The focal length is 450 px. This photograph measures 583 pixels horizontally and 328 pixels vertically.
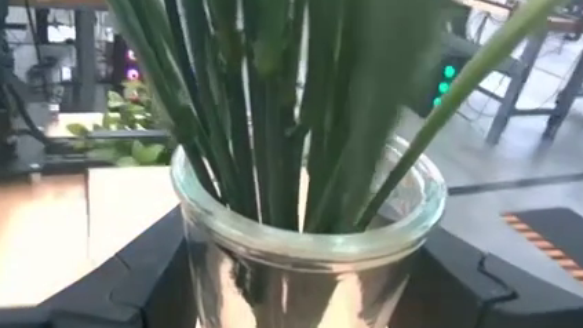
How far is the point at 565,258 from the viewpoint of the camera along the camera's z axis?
2228 millimetres

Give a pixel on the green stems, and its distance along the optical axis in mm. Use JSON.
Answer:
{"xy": [257, 58], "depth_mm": 65}

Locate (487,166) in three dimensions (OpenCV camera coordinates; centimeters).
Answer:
(121.0, 1.0, 294.5)

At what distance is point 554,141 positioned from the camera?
3513 mm

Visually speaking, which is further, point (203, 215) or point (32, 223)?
point (32, 223)

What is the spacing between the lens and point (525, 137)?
3.498 m

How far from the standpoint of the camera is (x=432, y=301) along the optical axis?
0.248 feet

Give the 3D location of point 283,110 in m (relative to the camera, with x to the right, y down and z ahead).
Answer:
(-0.001, -0.008, 0.070)

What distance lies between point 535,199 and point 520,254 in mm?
632

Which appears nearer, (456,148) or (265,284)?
(265,284)

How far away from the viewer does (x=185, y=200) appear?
0.073 m

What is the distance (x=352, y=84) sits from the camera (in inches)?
2.59

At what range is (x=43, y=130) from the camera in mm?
574

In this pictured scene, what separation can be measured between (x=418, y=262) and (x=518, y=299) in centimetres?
1.8

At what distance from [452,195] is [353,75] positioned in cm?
263.6

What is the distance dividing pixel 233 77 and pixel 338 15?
0.69 inches

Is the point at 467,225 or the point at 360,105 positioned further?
the point at 467,225

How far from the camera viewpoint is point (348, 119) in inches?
2.72
